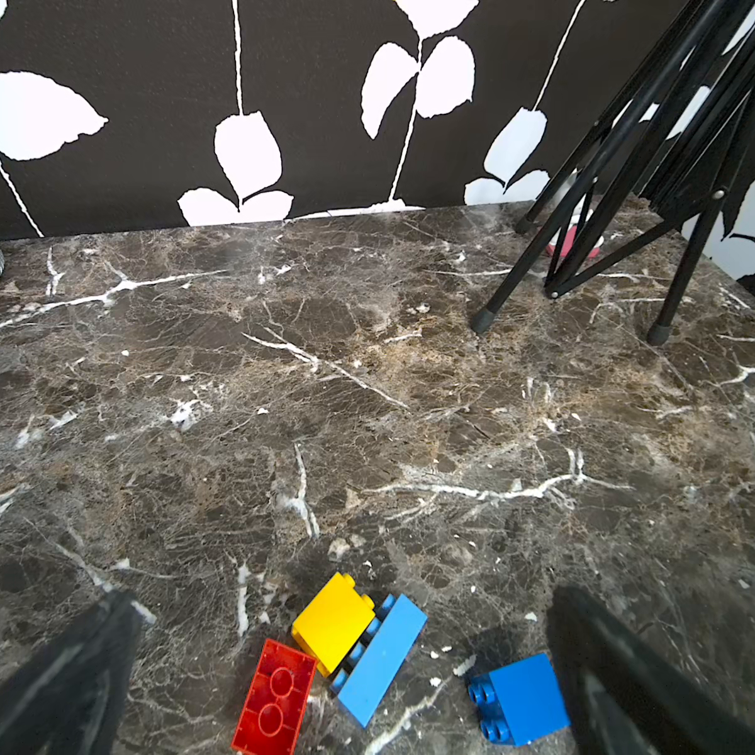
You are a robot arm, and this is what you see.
| the blue brick at 374,662 sideways distance from gripper (cm; positive means right) | +2.1 |
| claw tip to the yellow brick at 331,622 distance (cm) | 17.4 |
| TCP to the blue brick at 374,662 along tool axis (cm) | 7.9 |
